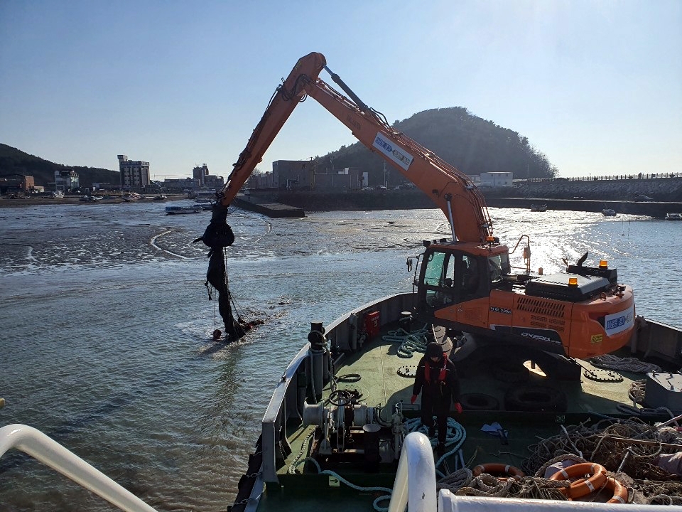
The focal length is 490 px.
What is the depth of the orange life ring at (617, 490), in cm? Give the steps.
Endpoints: (611, 477), (611, 503)
Real size ≈ 20.4 cm
Size in pixels = 503 - 477 = 26 px
Distance from the camera = focal length · real size / size in pixels = 490 · 20.4 / 26 = 384.5 cm
